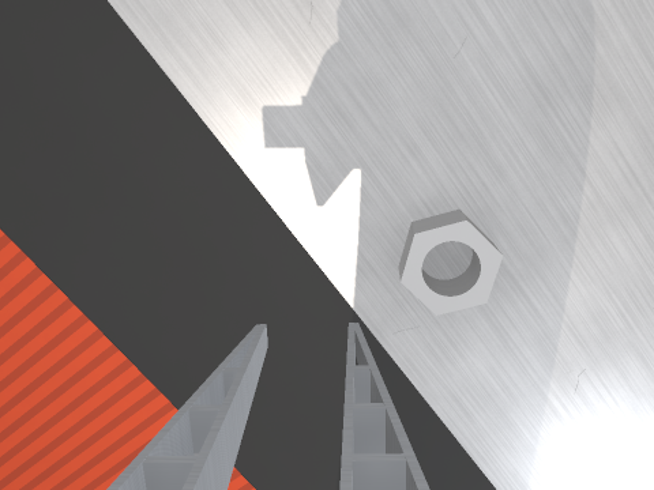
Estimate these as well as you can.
<question>Looking at this photo, what's the depth of the nut at (455, 287)?</question>
<answer>245 mm</answer>
<question>is the camera less than 500 mm away from pixel (247, 443)
Answer yes or no.</question>
<answer>Yes</answer>
<question>Along the optical axis, what's the offset from pixel (90, 124) to pixel (38, 418)?</question>
<answer>951 mm</answer>
<question>dist the nut at (455, 287) to pixel (408, 309)?</question>
<answer>28 mm</answer>
